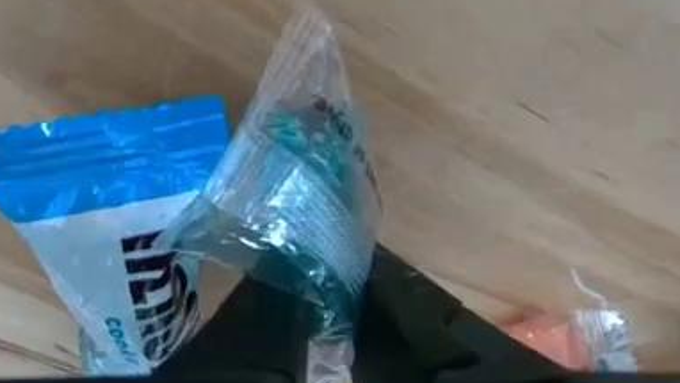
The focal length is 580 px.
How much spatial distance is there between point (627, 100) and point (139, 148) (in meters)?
0.07

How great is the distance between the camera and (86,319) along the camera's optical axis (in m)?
0.09

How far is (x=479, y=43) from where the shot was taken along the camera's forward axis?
0.09m

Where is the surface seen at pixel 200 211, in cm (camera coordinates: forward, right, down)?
(8.6, -2.1, 0.3)

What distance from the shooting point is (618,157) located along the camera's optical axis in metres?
0.10

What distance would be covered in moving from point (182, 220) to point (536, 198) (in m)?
0.06

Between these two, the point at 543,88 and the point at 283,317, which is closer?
the point at 283,317

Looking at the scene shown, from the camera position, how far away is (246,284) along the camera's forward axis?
0.08 meters

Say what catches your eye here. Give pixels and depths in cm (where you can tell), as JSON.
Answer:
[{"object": "clear-wrapped green candy", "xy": [303, 202]}, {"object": "blue-and-white candy", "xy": [111, 246], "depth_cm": 8.5}]

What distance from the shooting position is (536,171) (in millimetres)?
102

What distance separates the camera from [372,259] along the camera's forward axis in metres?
0.09

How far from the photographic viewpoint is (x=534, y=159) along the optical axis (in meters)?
0.10

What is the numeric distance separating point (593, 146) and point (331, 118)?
0.04 metres

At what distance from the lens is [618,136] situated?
0.323 feet

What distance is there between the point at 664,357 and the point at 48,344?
133 mm

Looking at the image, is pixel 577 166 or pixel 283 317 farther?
pixel 577 166

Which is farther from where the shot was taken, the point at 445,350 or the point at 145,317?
the point at 145,317

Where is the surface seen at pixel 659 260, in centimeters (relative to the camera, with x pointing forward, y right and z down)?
(11.6, 6.0, 1.3)
